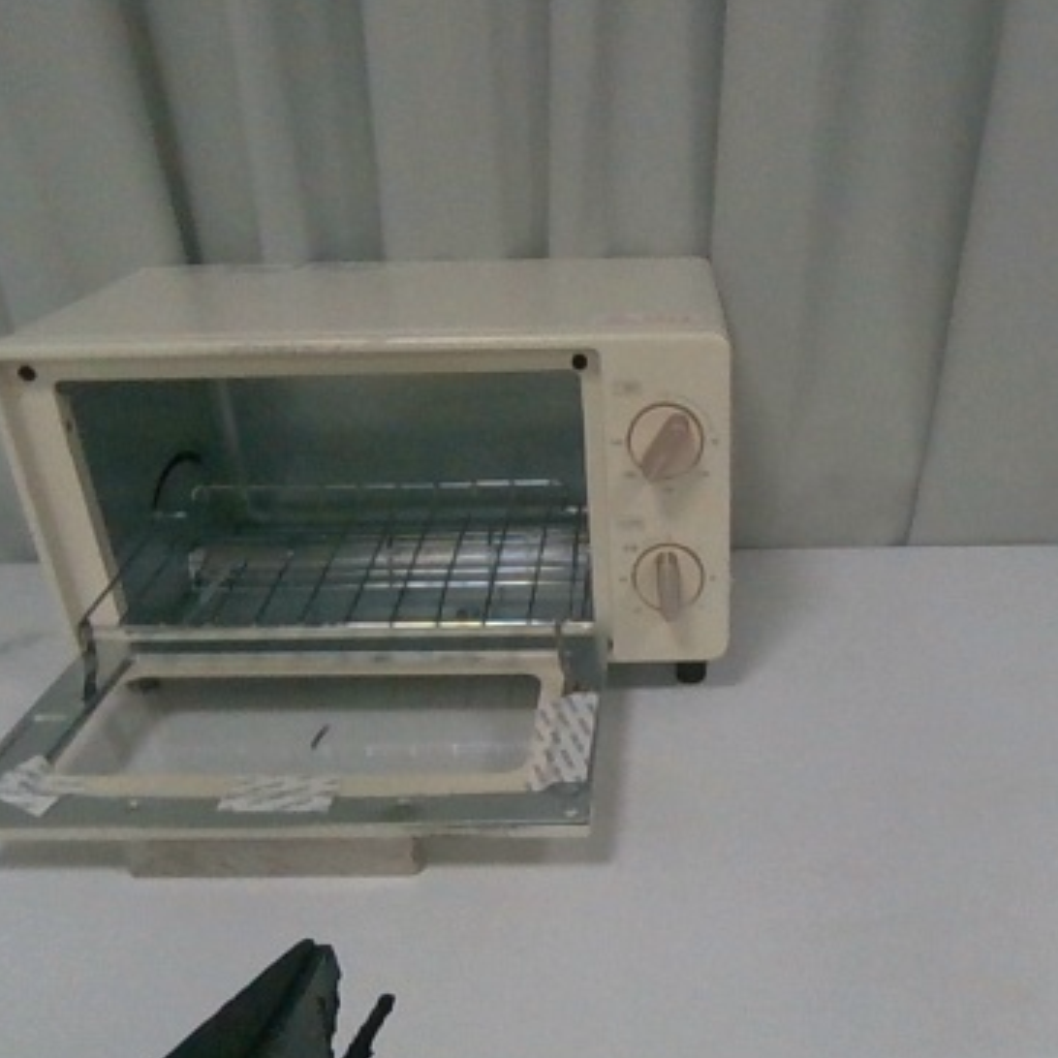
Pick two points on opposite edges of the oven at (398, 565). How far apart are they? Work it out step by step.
Actual size ≈ 35.2 cm
Edge pixels: (45, 565), (728, 565)
Size in the image = 728 − 45 = 683 px
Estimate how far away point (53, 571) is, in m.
0.59
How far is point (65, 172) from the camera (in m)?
0.66
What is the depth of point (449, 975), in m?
0.47
